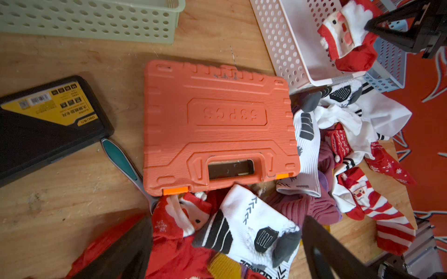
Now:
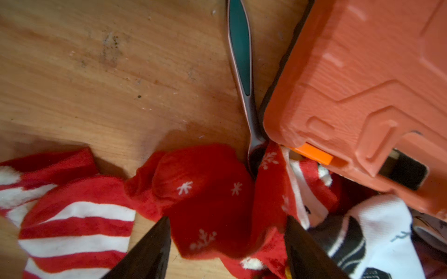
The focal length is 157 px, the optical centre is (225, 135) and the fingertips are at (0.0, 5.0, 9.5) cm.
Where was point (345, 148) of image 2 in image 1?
[184, 181]
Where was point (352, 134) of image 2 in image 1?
[184, 173]
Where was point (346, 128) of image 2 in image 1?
[179, 172]
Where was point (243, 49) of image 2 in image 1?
[121, 159]
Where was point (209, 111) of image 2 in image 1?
[117, 201]
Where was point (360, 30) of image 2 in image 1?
[159, 135]
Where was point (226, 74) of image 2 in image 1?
[119, 175]
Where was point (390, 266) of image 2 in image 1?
[264, 222]
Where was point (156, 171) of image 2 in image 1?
[84, 257]
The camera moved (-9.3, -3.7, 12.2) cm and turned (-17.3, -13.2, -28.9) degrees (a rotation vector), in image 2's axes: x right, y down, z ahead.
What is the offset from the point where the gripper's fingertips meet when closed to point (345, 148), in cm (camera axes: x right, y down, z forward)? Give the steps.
Same point in image 1: (184, 181)
Lens distortion: small
With the camera's turn undone = (184, 181) rotated by (17.3, 13.2, 28.9) degrees = (216, 118)
Shift in x = 216 - 345 = -129 px
Pixels from centre = 216 - 225 = -9 px
Depth = (focal length * move right - pixels from centre * move ahead) / shift = (157 * (-9.3) - (-9) * 12.2) / (-129) = (-1460.1 - (-109.8)) / (-129) = -1350.3 / (-129) = 10.5 cm
Right of the camera = (x - centre x) * depth / focal length = (345 - 225) * 10.5 / 157 = 8.0 cm
Down from the camera = (y - centre y) * depth / focal length = (148 - 135) * 10.5 / 157 = 0.9 cm
From the fingertips = (right, down, depth) - fingertips = (8.0, 0.9, 10.5) - (0.0, 5.0, 9.5) = (8.0, -4.1, 1.0) cm
Is that point where the fingertips would close? no
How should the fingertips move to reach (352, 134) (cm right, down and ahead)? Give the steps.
Same point in image 1: (184, 173)
Lens distortion: small
With the camera's turn undone = (184, 173) rotated by (17.3, 13.2, 28.9) degrees = (219, 112)
Shift in x = 219 - 352 = -133 px
Pixels from centre = 219 - 225 = -6 px
Depth = (focal length * move right - pixels from centre * move ahead) / shift = (157 * (-9.3) - (-6) * 12.2) / (-133) = (-1460.1 - (-73.2)) / (-133) = -1386.9 / (-133) = 10.4 cm
Right of the camera = (x - centre x) * depth / focal length = (352 - 225) * 10.4 / 157 = 8.4 cm
Down from the camera = (y - centre y) * depth / focal length = (134 - 135) * 10.4 / 157 = -0.1 cm
From the fingertips = (right, down, depth) - fingertips = (8.4, -0.1, 10.4) - (0.0, 5.0, 9.5) = (8.4, -5.1, 0.9) cm
Is that point where the fingertips would close? no
